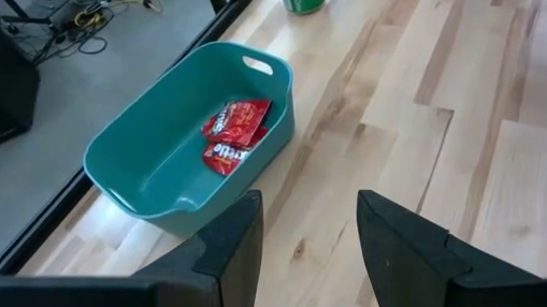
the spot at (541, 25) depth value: 39.1 cm
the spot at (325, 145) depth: 37.5 cm
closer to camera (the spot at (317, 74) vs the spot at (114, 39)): the spot at (317, 74)
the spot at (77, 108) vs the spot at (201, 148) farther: the spot at (77, 108)
